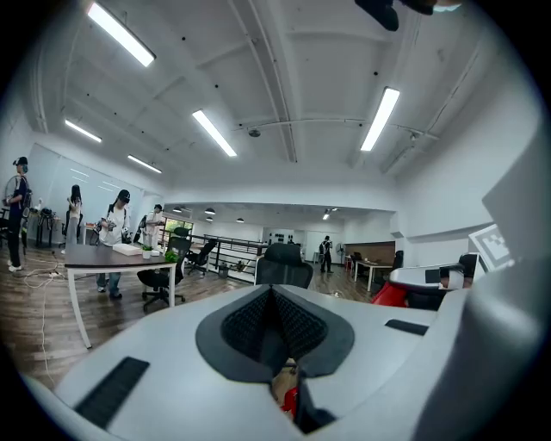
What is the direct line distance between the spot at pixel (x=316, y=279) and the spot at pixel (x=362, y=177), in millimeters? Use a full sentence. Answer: The Euclidean distance from the spot at pixel (x=316, y=279) to the spot at pixel (x=362, y=177) measures 3475mm.
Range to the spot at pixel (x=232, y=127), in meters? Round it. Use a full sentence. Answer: Along the camera's viewing axis, the spot at pixel (x=232, y=127) is 2.66m out.
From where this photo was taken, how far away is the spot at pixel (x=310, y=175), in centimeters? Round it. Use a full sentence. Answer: From where the picture was taken, the spot at pixel (x=310, y=175) is about 334cm away.
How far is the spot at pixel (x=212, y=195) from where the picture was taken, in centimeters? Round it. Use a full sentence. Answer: Along the camera's viewing axis, the spot at pixel (x=212, y=195) is 401cm out.
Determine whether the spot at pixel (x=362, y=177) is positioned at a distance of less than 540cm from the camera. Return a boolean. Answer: True
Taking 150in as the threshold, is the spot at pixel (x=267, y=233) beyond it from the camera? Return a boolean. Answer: True
